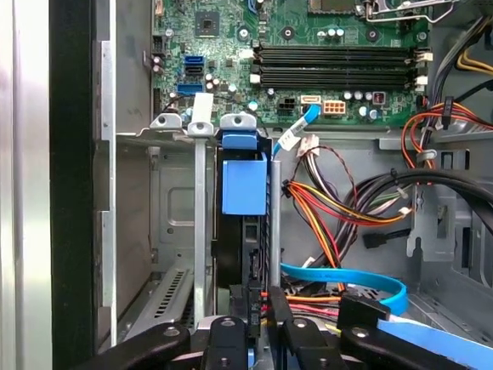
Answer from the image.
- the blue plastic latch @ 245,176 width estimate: 0.021 m.
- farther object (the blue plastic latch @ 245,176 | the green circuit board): The green circuit board.
